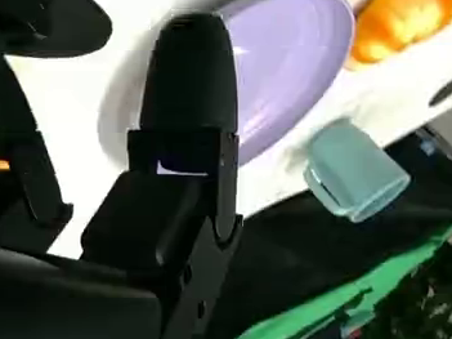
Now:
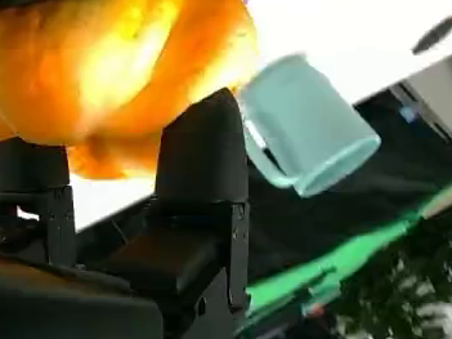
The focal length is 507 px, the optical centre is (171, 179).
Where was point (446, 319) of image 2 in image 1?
out of view
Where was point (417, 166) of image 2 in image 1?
[440, 195]
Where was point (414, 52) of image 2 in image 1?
[430, 105]
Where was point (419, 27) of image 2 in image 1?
[433, 88]
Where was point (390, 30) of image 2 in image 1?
[411, 93]
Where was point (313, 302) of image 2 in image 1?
[350, 325]
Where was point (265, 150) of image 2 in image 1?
[326, 189]
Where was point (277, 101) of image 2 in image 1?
[332, 152]
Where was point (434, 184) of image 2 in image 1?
out of view
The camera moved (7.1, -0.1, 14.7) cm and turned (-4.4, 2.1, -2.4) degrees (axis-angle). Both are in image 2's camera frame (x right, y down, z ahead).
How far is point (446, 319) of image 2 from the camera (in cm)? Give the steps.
In image 1: out of view, so can't triangulate
Estimated depth ≈ 402.6 cm
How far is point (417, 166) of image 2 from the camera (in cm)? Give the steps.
In image 1: (440, 195)
Lens distortion: small
With the camera's turn undone = (440, 195) rotated by (4.4, -2.1, 2.4) degrees = (416, 167)
Shift in x = 416 − 417 = -1 px, too small to triangulate
Estimated depth ≈ 100.3 cm
